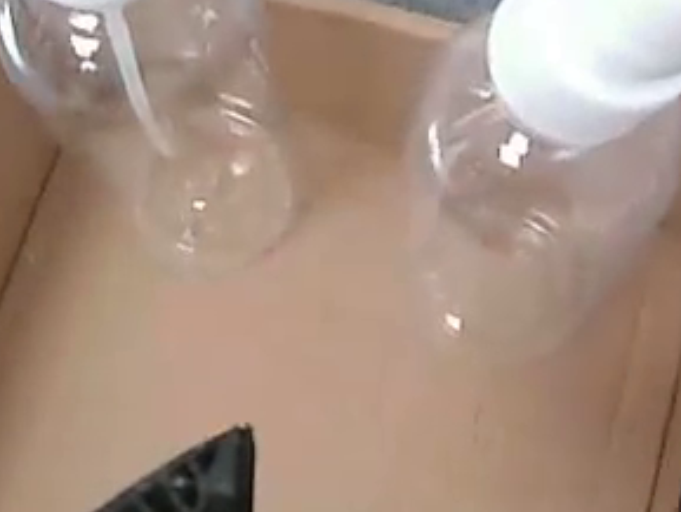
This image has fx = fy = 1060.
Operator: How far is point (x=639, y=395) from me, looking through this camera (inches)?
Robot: Estimated at 9.0in.
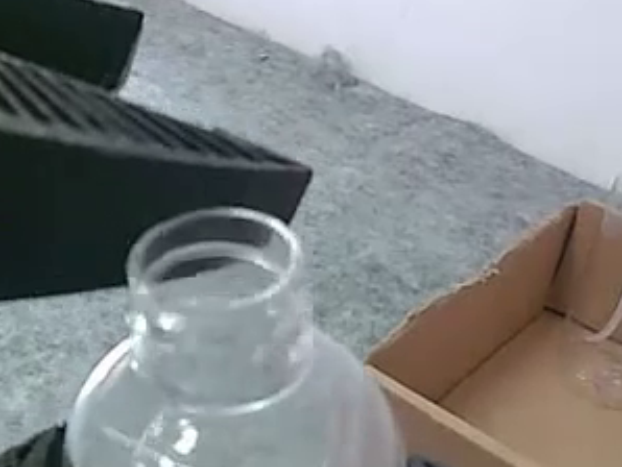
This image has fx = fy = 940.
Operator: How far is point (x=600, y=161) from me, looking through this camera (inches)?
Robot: Estimated at 19.8in.
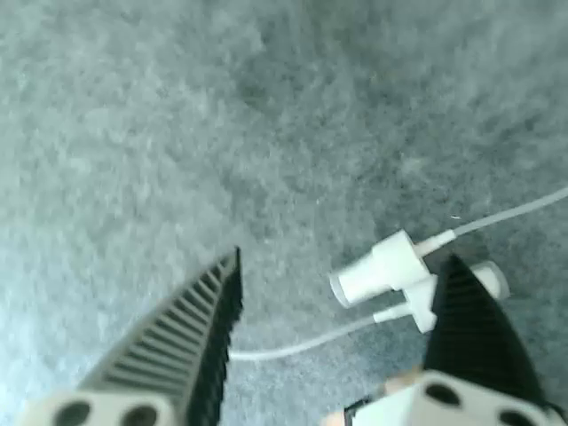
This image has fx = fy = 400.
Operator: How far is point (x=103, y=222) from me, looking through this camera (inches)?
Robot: Estimated at 8.3in.
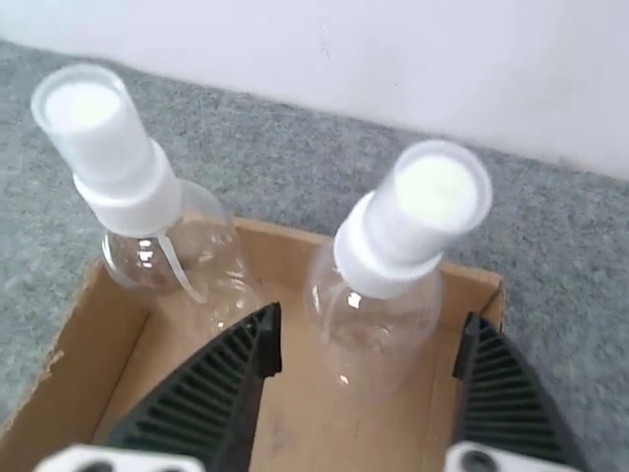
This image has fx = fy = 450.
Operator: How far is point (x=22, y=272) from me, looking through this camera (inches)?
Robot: Estimated at 9.3in.
